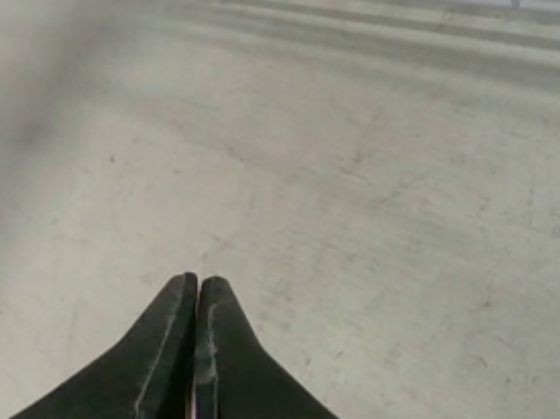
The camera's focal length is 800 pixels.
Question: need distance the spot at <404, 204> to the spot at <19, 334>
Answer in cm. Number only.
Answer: 20.3

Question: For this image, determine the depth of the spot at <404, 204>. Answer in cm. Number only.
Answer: 24.5

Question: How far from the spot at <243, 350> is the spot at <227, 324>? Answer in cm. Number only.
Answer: 1.2

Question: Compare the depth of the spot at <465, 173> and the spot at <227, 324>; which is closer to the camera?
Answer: spot at <227, 324>

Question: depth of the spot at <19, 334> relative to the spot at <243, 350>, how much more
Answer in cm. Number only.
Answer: 25.4

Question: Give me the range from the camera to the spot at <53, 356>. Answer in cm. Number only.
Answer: 33.5

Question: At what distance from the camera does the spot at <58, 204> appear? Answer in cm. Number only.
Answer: 38.5

